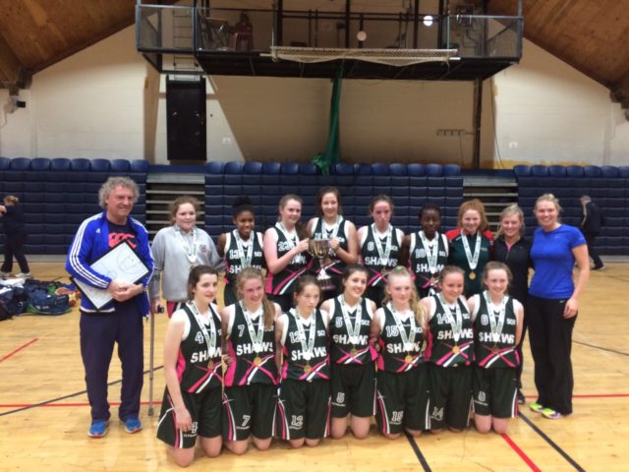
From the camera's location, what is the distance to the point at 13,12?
33.8 feet

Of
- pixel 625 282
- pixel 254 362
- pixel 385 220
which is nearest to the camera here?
pixel 254 362

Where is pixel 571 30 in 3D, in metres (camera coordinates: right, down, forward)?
(5.83, -4.65, 11.86)

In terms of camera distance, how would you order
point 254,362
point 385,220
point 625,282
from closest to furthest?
point 254,362 < point 385,220 < point 625,282

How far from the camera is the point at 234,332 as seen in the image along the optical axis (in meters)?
3.14

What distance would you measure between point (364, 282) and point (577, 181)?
1067 cm

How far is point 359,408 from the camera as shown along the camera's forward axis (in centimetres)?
329

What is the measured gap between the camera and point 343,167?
11719 millimetres

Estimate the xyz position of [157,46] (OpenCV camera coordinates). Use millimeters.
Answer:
(-2893, -3491, 9641)

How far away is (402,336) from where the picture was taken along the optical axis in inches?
129

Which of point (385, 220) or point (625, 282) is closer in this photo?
point (385, 220)

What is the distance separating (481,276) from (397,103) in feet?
31.3

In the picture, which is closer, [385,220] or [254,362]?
[254,362]

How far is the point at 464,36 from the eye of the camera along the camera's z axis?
9.91m

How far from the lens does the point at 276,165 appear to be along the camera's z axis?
38.0 ft

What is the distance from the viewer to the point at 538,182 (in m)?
12.0

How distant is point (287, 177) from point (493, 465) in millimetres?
9136

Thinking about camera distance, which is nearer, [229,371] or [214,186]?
[229,371]

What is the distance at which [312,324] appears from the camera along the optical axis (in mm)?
3229

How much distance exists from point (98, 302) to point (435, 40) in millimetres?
9412

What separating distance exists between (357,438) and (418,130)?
411 inches

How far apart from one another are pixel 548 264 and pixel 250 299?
2.04 meters

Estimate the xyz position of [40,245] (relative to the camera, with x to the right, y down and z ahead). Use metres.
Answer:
(-5.91, 0.20, 11.28)
